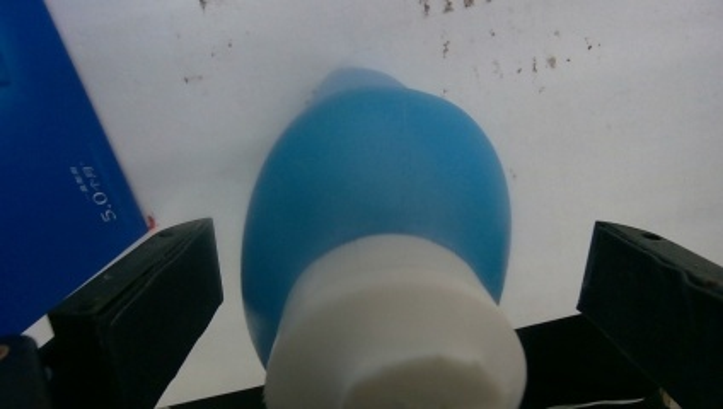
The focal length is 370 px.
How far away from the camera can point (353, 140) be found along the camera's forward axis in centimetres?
9.7

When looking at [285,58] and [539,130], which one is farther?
[539,130]

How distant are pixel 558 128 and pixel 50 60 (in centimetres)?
28.0

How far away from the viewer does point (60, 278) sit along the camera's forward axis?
6.36 inches

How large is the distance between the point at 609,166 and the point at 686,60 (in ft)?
0.233

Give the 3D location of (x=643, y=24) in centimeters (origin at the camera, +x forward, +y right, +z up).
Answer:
(20.9, 16.0, 10.3)

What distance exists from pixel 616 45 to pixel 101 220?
301mm

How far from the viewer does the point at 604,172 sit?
238mm

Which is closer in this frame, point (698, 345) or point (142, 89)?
point (698, 345)

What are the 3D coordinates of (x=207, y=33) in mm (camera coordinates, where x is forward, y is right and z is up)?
(198, -83, 92)

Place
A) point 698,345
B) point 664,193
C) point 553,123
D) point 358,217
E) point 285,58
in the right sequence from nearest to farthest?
1. point 698,345
2. point 358,217
3. point 285,58
4. point 553,123
5. point 664,193

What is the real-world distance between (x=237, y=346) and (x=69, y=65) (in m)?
0.202

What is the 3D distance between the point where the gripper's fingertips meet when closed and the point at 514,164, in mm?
151

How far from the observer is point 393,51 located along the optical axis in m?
0.207

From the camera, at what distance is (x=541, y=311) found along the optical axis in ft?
0.895

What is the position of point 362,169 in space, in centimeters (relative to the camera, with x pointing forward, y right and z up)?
(9.4, 0.0, 0.9)

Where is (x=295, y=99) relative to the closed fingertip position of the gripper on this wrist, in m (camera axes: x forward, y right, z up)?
(0.099, -0.047, 0.068)

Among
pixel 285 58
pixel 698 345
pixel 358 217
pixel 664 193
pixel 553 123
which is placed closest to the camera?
pixel 698 345

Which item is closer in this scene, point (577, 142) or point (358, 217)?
point (358, 217)

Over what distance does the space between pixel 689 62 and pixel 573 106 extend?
70mm

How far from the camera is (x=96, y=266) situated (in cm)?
18.3

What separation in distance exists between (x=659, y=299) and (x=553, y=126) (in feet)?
0.590

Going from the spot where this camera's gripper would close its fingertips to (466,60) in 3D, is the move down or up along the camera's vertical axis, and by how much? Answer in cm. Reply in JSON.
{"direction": "up", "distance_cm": 9.0}

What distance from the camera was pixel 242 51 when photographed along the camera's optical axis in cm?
20.2

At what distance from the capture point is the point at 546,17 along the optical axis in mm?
205

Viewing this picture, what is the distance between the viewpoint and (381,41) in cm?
20.4

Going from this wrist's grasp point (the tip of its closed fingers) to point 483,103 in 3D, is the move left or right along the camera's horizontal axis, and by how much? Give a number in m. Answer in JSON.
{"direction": "right", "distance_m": 0.062}
